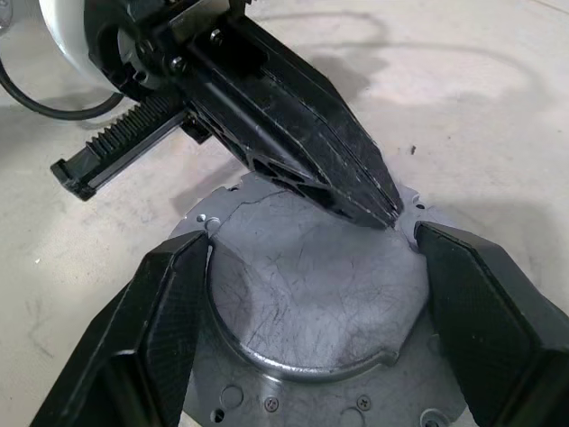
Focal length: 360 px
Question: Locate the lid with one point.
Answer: (311, 293)

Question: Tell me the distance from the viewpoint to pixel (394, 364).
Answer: around 3.3 inches

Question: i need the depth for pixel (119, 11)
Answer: around 3.6 inches

